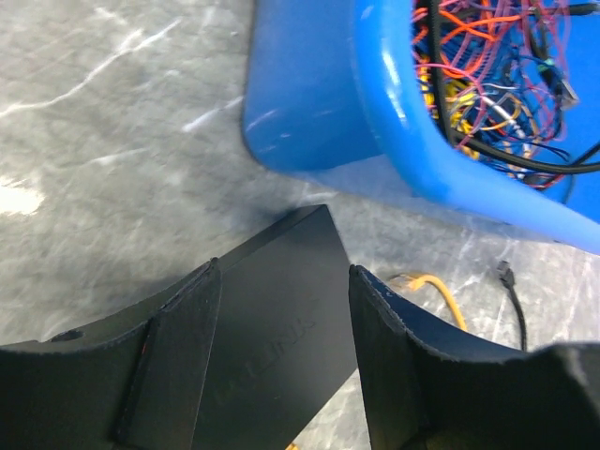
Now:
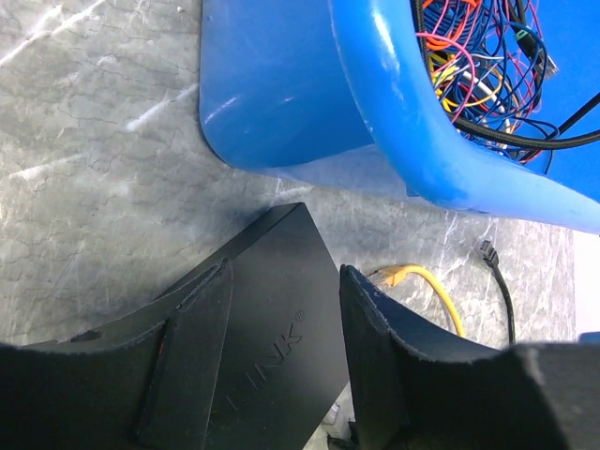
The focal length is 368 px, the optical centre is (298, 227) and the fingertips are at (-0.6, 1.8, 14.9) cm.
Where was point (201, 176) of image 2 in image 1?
[239, 174]
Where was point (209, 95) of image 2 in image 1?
[252, 106]
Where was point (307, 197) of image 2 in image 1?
[330, 202]
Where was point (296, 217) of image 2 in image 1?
[318, 217]
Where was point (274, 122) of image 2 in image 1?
[306, 132]
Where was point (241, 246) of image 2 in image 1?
[263, 240]
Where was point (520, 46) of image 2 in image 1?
[542, 77]
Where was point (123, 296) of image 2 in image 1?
[167, 269]
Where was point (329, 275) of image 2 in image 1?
[344, 272]
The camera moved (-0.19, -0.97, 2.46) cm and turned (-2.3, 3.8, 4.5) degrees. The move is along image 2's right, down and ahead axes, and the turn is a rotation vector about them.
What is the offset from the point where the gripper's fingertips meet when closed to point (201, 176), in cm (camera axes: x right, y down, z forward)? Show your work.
In image 1: (239, 174)
Lens distortion: small
Without the rotation = (239, 174) rotated by (2.3, -3.8, -4.5) degrees = (209, 164)
Disparity in y = 164 − 176 = -12 px
Pixels from centre = 164 − 227 = -63 px
Depth = (focal length × move down − pixels from centre × move ahead) / disparity = (368 × (-0.97) − (-63) × 2.46) / (-12) = (-356.96 − (-154.98)) / (-12) = -201.98 / (-12) = 16.8 cm
Right of the camera = (x − centre x) × depth / focal length = (201 − 298) × 16.8 / 368 = -4.4 cm
Down from the camera = (y − centre y) × depth / focal length = (176 − 227) × 16.8 / 368 = -2.3 cm
Offset = (right, down, depth) − fingertips = (-4.4, -2.3, 16.8) − (-0.6, 1.8, 14.9) = (-3.8, -4.1, 1.9) cm
Between the fingers? no
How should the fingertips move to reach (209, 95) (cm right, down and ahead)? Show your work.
In image 1: (252, 106)
Lens distortion: small
Without the rotation = (252, 106) rotated by (2.3, -3.8, -4.5) degrees = (216, 93)
Disparity in x = 216 − 209 = 7 px, too small to triangulate
Depth ≈ 16.1 cm
Right of the camera = (x − centre x) × depth / focal length = (209 − 298) × 16.1 / 368 = -3.9 cm
Down from the camera = (y − centre y) × depth / focal length = (95 − 227) × 16.1 / 368 = -5.8 cm
Offset = (right, down, depth) − fingertips = (-3.9, -5.8, 16.1) − (-0.6, 1.8, 14.9) = (-3.3, -7.6, 1.2) cm
Between the fingers? no
